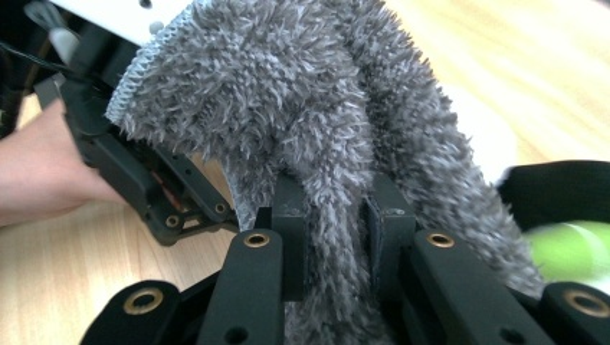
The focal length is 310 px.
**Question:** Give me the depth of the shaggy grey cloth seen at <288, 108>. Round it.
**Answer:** 9 cm

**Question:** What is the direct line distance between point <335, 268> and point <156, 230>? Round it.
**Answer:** 10 cm

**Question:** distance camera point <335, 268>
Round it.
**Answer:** 8 cm

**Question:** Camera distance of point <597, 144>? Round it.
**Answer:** 24 cm

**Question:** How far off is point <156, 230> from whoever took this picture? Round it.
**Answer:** 14 cm

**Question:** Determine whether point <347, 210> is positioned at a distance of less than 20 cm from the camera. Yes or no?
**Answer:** Yes

